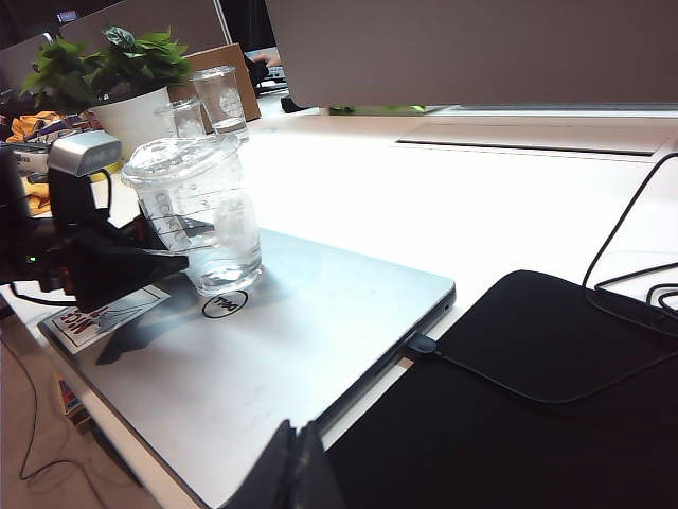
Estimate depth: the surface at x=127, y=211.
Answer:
~760 mm
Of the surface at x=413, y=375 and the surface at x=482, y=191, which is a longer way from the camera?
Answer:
the surface at x=482, y=191
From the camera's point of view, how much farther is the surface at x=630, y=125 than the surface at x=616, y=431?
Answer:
~381 mm
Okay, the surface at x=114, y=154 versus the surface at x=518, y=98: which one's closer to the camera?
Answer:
the surface at x=114, y=154
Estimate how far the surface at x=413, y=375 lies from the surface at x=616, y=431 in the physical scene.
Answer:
~113 mm
